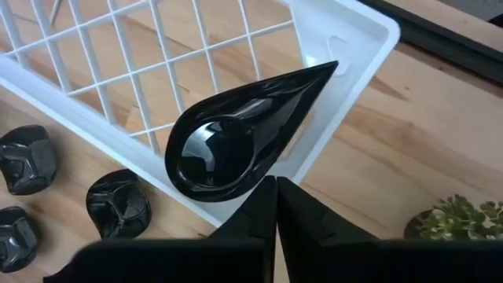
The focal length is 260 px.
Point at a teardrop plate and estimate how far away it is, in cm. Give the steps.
Position in the image: (235, 137)
Edges: (241, 87), (271, 167)
Apparent size = sqrt((271 - 241)^2 + (167 - 87)^2) = 85 px
Actual size: about 4.1 cm
Distance from the camera = focal length * actual size / apparent size = 260 * 4.1 / 85 = 12.5 cm
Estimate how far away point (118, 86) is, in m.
0.304
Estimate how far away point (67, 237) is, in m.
0.361
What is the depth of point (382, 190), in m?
0.275
